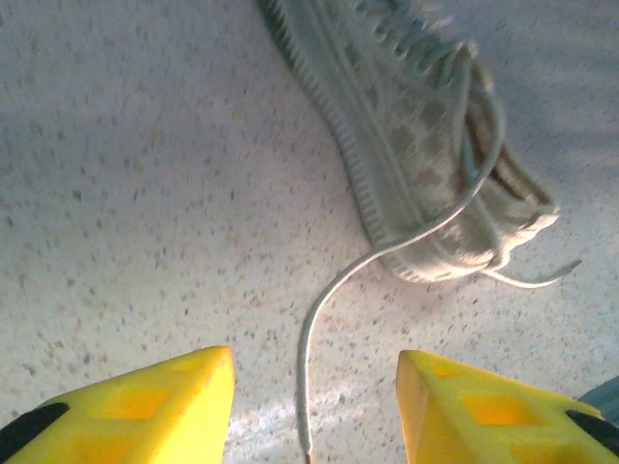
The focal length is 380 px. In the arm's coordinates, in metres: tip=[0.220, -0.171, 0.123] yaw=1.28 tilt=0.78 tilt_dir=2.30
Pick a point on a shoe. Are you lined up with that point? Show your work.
Shoe: pixel (404, 99)
Spot straight below the gripper: (214, 331)
Error right in the image ~ 0.082 m
Error up in the image ~ 0.121 m
Image right, in the arm's axes = (cos(yaw), sin(yaw)) = (cos(1.28), sin(1.28)) = (0.287, 0.958)
Image up, in the arm's axes = (-sin(yaw), cos(yaw)) = (-0.958, 0.287)
Move = error right * image right + error up * image up = 0.082 * (0.287, 0.958) + 0.121 * (-0.958, 0.287) = (-0.092, 0.113) m
Target = tip + move = (0.220, -0.171) + (-0.092, 0.113) = (0.128, -0.058) m
Distance to move = sqrt((-0.092)**2 + 0.113**2) = 0.146 m
Lined up (within 0.02 m)? 0.146 >= 0.02, so no
